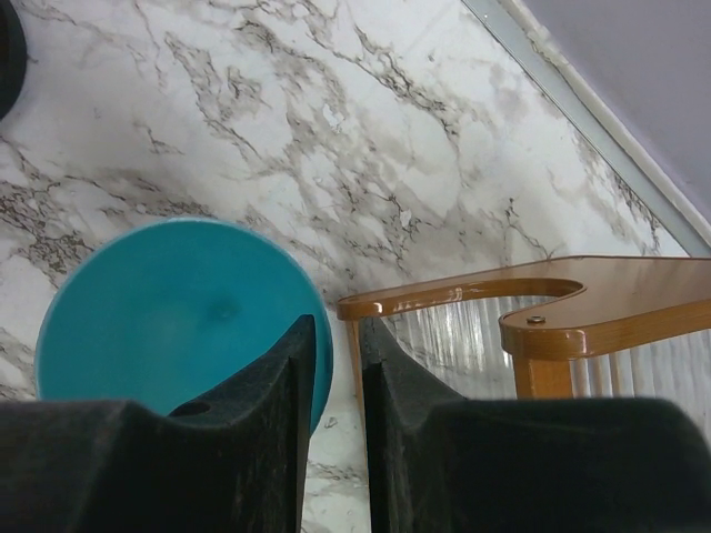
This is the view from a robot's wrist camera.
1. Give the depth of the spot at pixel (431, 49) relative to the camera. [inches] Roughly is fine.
Approx. 12 inches.
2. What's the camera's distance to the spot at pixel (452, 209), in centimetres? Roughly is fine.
Approx. 32 centimetres.
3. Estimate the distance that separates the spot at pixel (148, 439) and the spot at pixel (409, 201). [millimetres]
Approx. 287 millimetres.
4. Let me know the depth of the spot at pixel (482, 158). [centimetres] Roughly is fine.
Approx. 32 centimetres.
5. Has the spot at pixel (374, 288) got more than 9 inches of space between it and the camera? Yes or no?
Yes.
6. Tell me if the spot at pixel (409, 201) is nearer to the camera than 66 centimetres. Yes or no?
Yes.
